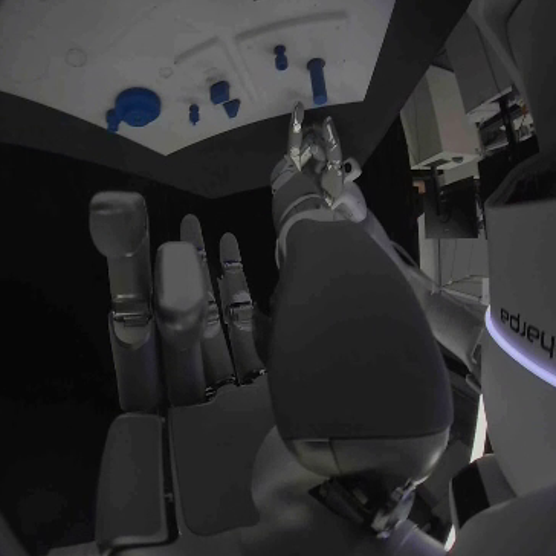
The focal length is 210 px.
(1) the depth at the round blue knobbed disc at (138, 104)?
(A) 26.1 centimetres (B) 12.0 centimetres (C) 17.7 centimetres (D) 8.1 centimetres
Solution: (C) 17.7 centimetres
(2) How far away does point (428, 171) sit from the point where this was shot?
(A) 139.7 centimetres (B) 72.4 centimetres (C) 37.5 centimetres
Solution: (A) 139.7 centimetres
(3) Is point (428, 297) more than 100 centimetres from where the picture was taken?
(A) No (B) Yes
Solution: (A) No
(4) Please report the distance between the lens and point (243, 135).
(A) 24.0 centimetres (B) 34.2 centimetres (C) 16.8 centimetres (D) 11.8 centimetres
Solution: (B) 34.2 centimetres
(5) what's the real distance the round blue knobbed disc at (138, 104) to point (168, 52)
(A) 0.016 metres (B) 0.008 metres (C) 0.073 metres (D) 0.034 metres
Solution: (C) 0.073 metres
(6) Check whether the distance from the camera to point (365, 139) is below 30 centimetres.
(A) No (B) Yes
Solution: (A) No
